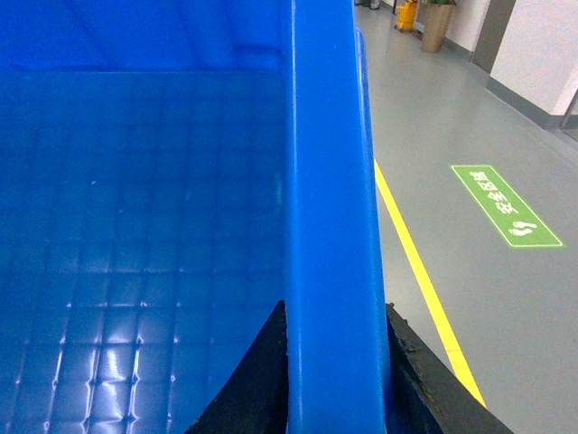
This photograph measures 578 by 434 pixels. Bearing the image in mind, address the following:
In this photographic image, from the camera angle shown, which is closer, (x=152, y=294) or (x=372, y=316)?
(x=372, y=316)

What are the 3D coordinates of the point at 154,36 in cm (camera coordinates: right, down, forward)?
(-9.2, -12.4, 23.9)

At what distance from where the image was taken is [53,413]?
21.8 cm

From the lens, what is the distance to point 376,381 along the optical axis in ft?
0.212

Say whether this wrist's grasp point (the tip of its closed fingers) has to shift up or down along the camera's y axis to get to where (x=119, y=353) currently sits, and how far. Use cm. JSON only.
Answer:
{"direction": "down", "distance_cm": 5.2}

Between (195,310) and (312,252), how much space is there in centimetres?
16.8

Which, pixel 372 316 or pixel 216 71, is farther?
pixel 216 71

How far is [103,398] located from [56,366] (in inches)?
1.34

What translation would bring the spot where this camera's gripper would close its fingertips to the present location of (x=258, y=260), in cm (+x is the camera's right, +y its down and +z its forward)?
(-3.2, 0.0, 12.8)

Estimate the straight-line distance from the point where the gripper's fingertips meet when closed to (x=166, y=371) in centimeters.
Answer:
14.9

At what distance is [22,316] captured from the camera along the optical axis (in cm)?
21.9

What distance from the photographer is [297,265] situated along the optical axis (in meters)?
0.071

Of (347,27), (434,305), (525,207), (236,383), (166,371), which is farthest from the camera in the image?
(525,207)

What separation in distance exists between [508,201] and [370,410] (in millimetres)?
2213

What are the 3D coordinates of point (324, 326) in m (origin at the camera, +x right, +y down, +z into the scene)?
(0.005, 0.019, 0.068)

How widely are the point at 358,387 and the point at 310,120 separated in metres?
0.054

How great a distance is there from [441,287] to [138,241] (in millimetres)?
1479

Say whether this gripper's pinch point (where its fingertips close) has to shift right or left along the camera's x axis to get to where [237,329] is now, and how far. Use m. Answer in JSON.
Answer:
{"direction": "left", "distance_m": 0.043}

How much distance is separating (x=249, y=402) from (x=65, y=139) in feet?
0.850

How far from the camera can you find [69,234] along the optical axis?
0.235 m

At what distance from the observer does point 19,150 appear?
0.821 ft

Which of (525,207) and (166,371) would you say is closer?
(166,371)

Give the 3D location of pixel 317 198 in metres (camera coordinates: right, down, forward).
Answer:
(0.005, -0.005, 0.074)

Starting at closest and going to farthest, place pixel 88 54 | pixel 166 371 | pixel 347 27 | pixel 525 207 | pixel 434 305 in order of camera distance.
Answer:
pixel 347 27 → pixel 166 371 → pixel 88 54 → pixel 434 305 → pixel 525 207

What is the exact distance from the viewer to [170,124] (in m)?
0.255

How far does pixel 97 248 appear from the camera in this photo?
0.763 feet

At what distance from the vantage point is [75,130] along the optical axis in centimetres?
25.3
